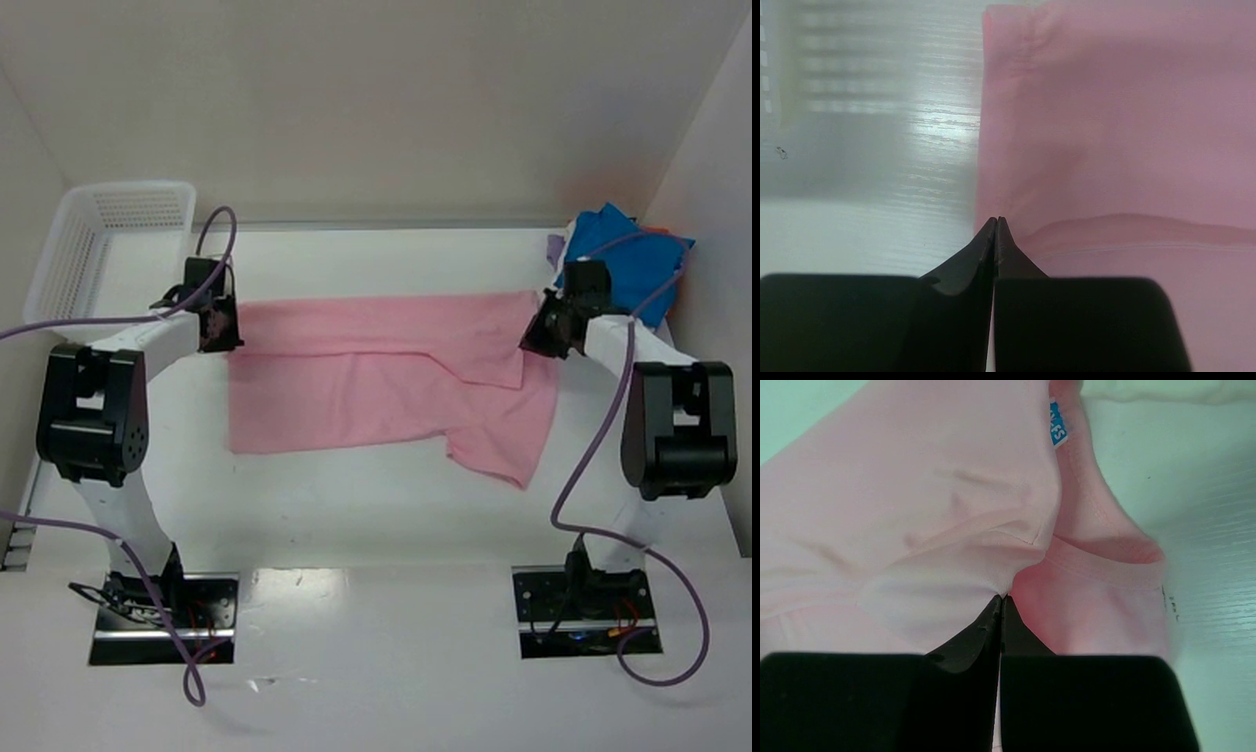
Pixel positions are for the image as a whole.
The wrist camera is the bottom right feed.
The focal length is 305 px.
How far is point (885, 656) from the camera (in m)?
0.03
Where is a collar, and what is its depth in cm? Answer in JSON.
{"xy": [1101, 546], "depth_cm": 16.6}
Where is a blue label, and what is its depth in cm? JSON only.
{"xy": [1058, 433], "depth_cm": 15.4}
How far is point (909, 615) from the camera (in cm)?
23.2
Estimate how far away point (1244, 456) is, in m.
0.13
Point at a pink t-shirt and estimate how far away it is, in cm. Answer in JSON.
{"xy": [915, 511], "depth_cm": 21.0}
